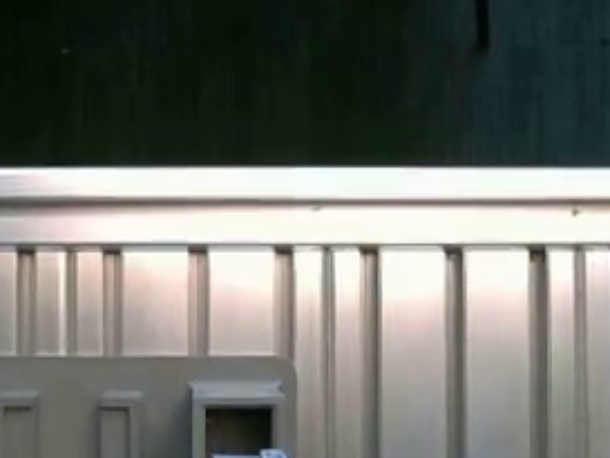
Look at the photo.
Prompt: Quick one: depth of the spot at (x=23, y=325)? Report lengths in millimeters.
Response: About 396 millimetres from the camera.

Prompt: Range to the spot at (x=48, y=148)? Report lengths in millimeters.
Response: Around 1184 millimetres.

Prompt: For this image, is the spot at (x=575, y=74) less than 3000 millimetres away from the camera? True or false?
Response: True

